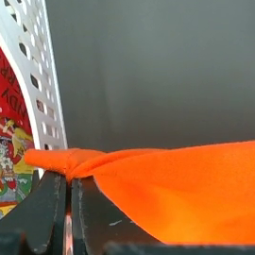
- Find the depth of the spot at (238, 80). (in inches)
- 10.6in
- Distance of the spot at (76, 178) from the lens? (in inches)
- 4.7in
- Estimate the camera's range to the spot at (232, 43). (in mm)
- 272mm
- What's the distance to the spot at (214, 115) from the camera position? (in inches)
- 10.5in
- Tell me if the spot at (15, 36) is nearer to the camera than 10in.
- yep
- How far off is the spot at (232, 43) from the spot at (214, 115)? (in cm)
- 5.2cm
